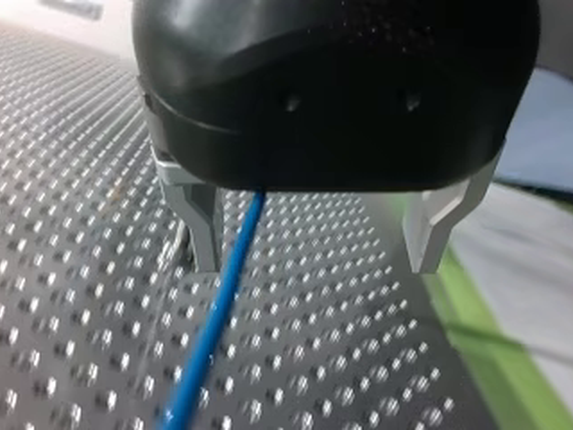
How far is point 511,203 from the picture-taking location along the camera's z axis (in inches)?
26.25

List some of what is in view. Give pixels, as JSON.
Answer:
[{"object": "blue cable", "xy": [217, 314]}]

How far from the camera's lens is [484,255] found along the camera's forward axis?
0.45m

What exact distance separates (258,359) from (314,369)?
0.03m

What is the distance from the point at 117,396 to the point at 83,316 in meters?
0.04

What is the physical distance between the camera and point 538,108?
0.99 m

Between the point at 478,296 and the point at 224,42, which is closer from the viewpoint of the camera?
the point at 224,42

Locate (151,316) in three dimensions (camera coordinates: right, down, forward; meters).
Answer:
(-0.057, 0.043, 0.229)

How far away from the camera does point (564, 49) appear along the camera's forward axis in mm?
1148

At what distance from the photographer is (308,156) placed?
0.09 metres

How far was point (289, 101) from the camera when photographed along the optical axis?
79mm

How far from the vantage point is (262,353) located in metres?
0.23

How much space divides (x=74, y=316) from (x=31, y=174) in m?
0.14

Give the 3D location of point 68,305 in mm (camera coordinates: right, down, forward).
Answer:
(-88, 37, 218)

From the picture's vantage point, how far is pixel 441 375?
0.26 meters

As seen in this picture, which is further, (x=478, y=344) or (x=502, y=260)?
(x=502, y=260)

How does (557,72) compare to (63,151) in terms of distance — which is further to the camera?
(557,72)

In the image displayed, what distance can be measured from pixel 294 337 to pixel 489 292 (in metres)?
0.18
